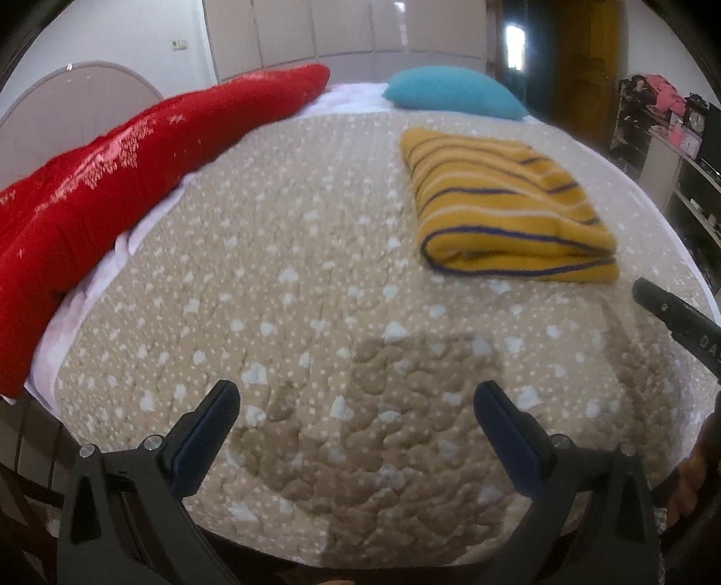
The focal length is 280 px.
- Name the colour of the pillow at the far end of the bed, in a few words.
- Turquoise blue
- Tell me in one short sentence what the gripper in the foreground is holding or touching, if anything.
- The gripper is open and isn't holding anything.
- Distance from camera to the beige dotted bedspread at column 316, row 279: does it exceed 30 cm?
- No.
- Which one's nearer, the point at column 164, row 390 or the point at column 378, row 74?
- The point at column 164, row 390.
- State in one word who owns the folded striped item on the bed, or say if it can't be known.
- Unknown
